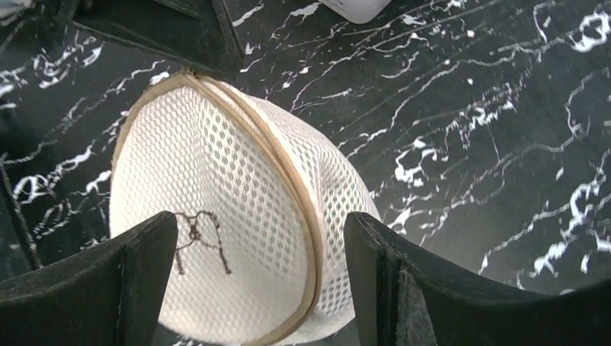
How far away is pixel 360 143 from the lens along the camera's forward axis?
1.097ft

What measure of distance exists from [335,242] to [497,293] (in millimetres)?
135

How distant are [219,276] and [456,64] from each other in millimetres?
274

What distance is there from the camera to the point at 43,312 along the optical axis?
59 millimetres

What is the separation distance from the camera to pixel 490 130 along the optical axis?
32.5 centimetres

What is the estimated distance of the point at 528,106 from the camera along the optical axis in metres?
0.328

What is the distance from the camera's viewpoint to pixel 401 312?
0.087 meters

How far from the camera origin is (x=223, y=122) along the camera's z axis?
18.3cm

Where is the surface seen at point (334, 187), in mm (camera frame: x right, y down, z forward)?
(15, 8, 204)

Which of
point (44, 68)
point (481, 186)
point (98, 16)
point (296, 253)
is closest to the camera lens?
point (98, 16)

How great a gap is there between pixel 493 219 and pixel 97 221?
340 mm

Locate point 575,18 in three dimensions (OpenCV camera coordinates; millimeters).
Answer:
(235, -136, 347)

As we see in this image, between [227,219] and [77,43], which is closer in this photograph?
[227,219]

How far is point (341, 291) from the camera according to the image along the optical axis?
208 millimetres

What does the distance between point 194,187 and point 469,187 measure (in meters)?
0.222

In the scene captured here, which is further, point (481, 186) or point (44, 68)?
point (44, 68)

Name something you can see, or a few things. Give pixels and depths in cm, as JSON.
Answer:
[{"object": "tan zip", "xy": [307, 215], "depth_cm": 17.8}]

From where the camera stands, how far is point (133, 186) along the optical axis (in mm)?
222
